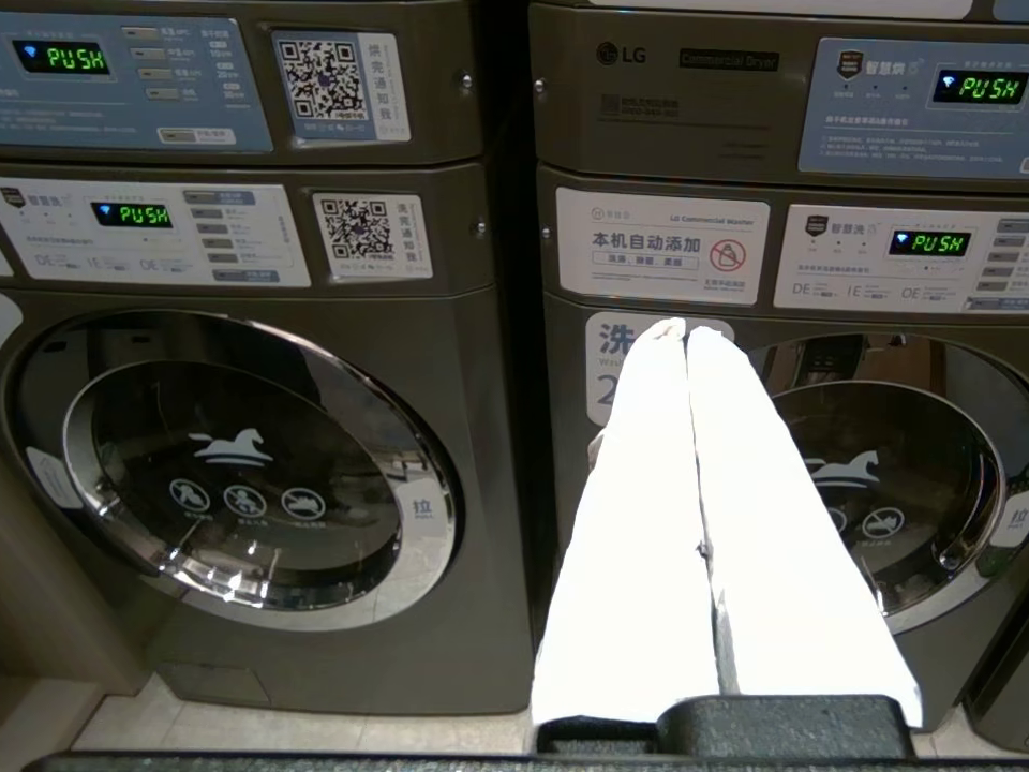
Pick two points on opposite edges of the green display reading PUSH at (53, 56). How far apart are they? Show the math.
Real size ≈ 7.2 cm
Edge pixels: (17, 56), (104, 58)
Size in pixels = √((104 - 17)² + (58 - 56)²) = 87 px
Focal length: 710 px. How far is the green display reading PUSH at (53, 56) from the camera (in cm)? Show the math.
Distance = focal length × real size / size in pixels = 710 × 7.2 / 87 = 58.8 cm
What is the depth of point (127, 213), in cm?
67.3
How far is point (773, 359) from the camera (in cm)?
74.6
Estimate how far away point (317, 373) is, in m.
0.796
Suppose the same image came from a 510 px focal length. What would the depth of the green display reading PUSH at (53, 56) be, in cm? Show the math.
Distance = focal length × real size / size in pixels = 510 × 7.2 / 87 = 42.2 cm
